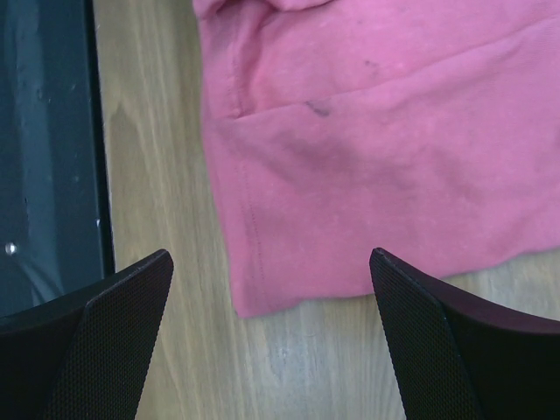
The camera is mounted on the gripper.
Projected onto the approach axis, the distance from the fingertips to the pink shirt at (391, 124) comes to 3.1 inches.
With respect to the fingers, the pink shirt is located on the right.
